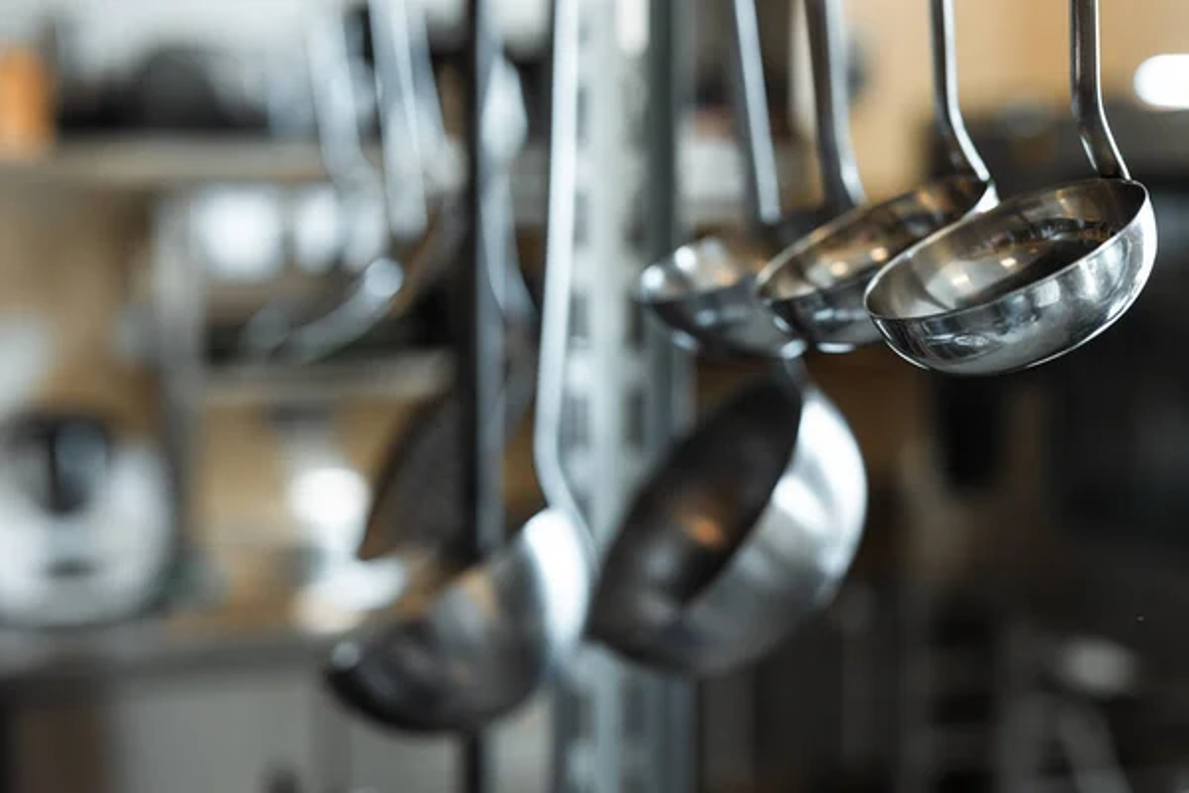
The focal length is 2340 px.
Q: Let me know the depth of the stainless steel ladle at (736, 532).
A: I'd estimate 77.9 cm.
